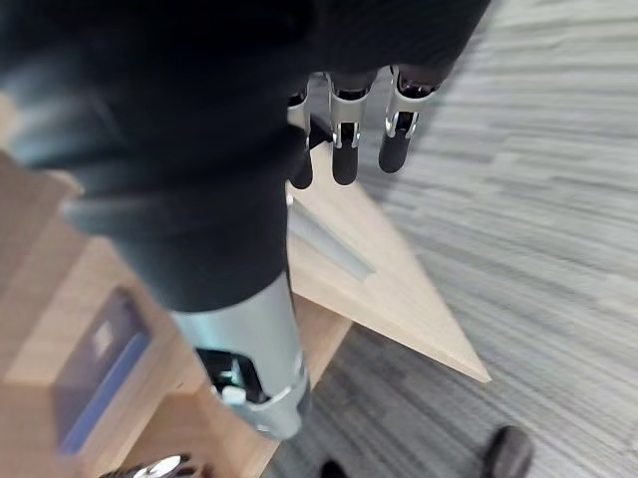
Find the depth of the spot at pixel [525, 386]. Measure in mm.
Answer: 627
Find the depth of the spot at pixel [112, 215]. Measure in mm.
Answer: 46
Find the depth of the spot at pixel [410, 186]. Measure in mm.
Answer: 1027
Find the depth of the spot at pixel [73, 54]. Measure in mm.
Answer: 37
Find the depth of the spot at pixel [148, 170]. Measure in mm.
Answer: 44
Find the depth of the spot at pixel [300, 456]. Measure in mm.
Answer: 828
